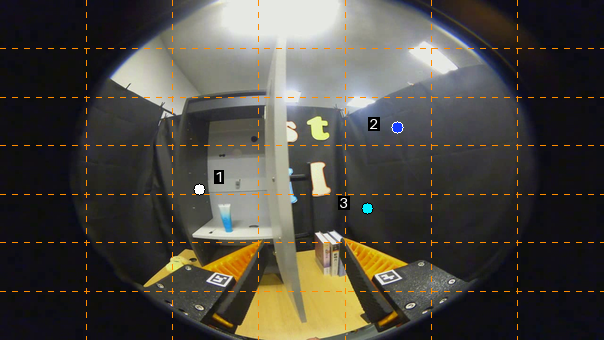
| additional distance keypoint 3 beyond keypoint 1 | 56 cm |
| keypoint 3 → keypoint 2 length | 75 cm |
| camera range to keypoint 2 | 93 cm |
